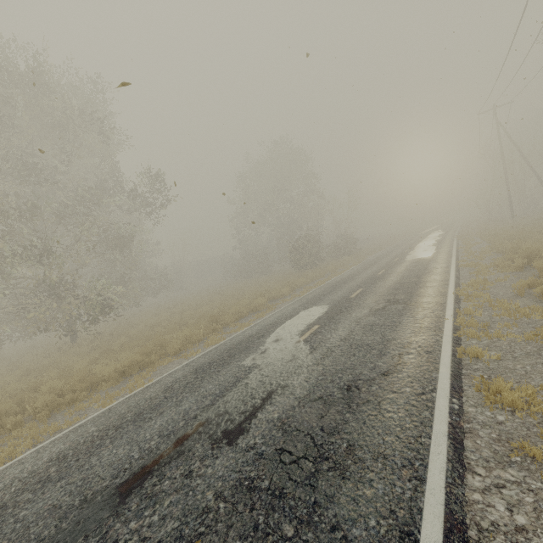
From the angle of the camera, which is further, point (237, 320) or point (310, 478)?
point (237, 320)

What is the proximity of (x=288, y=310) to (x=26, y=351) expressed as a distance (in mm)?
20368

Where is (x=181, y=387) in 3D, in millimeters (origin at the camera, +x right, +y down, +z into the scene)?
(-2237, 2894, 6785)

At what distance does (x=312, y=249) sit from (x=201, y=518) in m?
29.3

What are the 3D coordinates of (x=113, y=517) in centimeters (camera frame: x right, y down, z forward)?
(-194, 301, 332)

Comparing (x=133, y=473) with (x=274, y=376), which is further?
(x=274, y=376)

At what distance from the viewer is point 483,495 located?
9.08ft

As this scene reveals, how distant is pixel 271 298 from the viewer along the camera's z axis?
17688 mm

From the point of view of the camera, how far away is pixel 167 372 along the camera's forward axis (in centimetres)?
888

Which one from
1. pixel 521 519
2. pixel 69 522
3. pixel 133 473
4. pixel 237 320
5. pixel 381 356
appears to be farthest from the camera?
pixel 237 320

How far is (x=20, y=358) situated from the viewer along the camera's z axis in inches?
718

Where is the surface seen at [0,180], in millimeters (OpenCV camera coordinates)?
(-14290, -4808, 14312)

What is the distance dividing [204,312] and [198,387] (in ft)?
36.9

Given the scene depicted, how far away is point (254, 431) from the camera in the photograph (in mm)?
4316

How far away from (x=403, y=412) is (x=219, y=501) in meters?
2.77

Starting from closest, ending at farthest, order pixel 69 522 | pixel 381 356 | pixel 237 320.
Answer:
pixel 69 522
pixel 381 356
pixel 237 320

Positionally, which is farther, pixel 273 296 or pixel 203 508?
pixel 273 296

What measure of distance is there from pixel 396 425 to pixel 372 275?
1311cm

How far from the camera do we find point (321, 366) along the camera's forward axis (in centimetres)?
600

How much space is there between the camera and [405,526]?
2.54 meters

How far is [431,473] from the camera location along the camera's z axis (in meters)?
3.01
